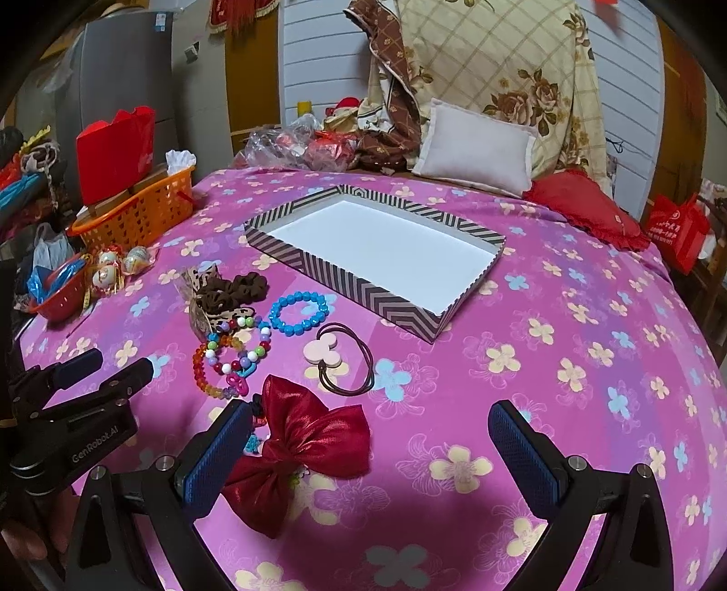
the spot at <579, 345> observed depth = 10.2 inches
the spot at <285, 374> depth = 9.3 inches
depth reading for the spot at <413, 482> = 6.7 inches
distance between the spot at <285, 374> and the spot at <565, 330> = 12.4 inches
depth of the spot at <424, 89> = 30.2 inches
